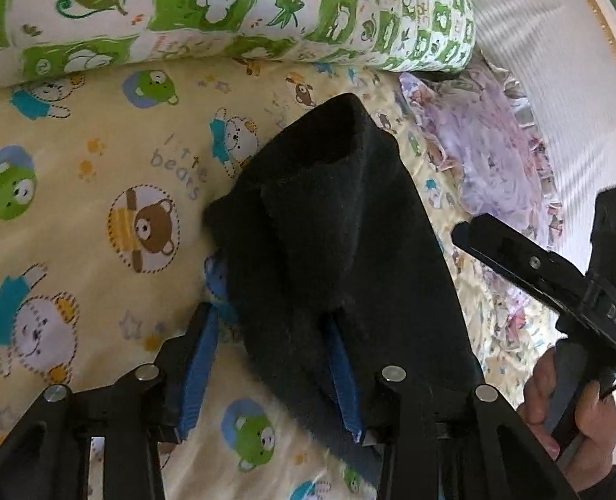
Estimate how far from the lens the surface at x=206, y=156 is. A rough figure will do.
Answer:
Estimated at 13 cm.
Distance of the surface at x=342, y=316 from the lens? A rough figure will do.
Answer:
11 cm, roughly.
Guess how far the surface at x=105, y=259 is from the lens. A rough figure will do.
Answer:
Around 9 cm.
